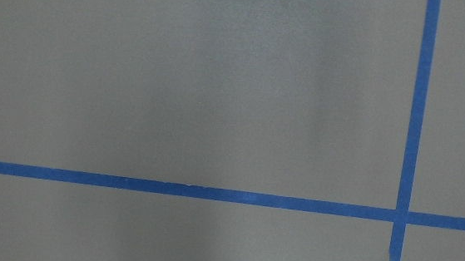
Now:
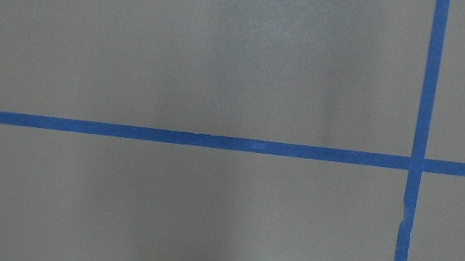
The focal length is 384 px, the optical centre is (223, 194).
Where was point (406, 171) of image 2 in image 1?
[391, 223]
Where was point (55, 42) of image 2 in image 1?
[50, 95]
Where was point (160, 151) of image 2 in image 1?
[153, 202]
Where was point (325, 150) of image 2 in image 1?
[314, 202]
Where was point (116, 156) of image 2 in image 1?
[109, 206]
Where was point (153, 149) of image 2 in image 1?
[146, 199]
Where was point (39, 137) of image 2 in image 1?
[33, 187]
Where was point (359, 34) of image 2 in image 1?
[346, 92]
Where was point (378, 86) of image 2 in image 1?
[364, 141]
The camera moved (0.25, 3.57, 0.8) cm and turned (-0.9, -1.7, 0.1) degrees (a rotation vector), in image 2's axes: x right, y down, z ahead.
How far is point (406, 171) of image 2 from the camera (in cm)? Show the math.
In image 1: (391, 223)
Lens distortion: small
Without the rotation = (391, 223) rotated by (0.9, 1.7, -0.1) degrees = (405, 217)
Shift in y = 217 - 171 = 46 px
Pixels from centre = 217 - 194 = 23 px
Depth = (focal length × move down - pixels from centre × move ahead) / shift = (384 × 3.57 - 23 × 0.8) / 46 = (1370.88 - 18.4) / 46 = 1352.48 / 46 = 29.4 cm
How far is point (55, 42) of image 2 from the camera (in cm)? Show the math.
In image 1: (50, 95)
Lens distortion: small
Without the rotation = (50, 95) rotated by (0.9, 1.7, -0.1) degrees = (63, 90)
Shift in y = 90 - 42 = 48 px
Pixels from centre = 90 - 194 = -104 px
Depth = (focal length × move down - pixels from centre × move ahead) / shift = (384 × 3.57 - (-104) × 0.8) / 48 = (1370.88 - (-83.2)) / 48 = 1454.08 / 48 = 30.3 cm
